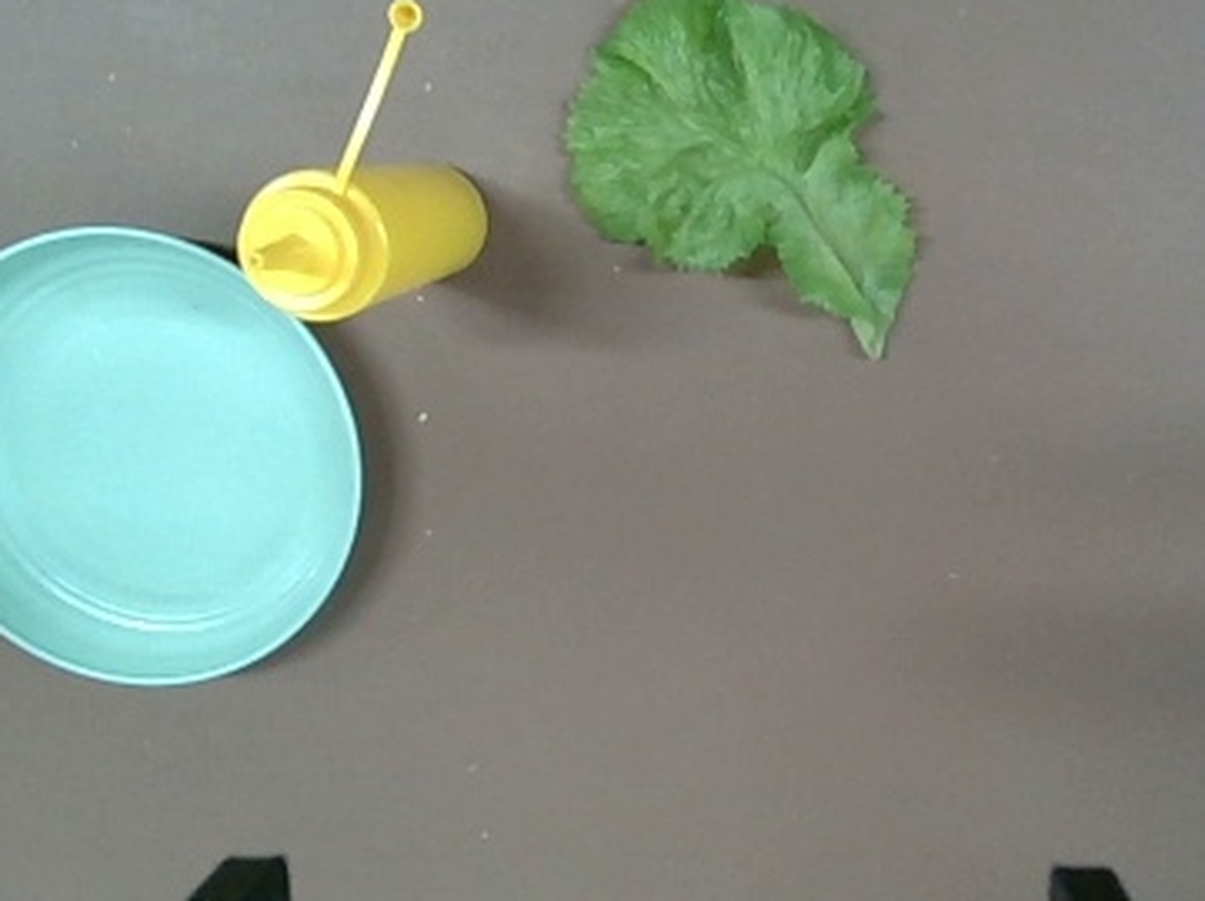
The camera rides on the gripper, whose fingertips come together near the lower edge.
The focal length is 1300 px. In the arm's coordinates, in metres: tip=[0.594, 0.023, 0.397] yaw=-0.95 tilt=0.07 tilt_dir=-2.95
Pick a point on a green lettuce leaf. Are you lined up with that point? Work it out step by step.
Green lettuce leaf: at (715, 118)
Spot straight below the gripper: (757, 402)
Offset right in the image ≈ -0.014 m
Offset up in the image ≈ 0.118 m
Image right, in the arm's axes = (cos(yaw), sin(yaw)) = (cos(-0.95), sin(-0.95)) = (0.582, -0.813)
Image up, in the arm's axes = (-sin(yaw), cos(yaw)) = (0.813, 0.582)
Move = offset right · image right + offset up · image up = -0.014 · (0.582, -0.813) + 0.118 · (0.813, 0.582) = (0.088, 0.080) m
Target = tip + move = (0.594, 0.023) + (0.088, 0.080) = (0.682, 0.103) m
Length of the move = √(0.088² + 0.080²) = 0.119 m
Lined up (within 0.02 m)? 0.119 ≥ 0.02, so no
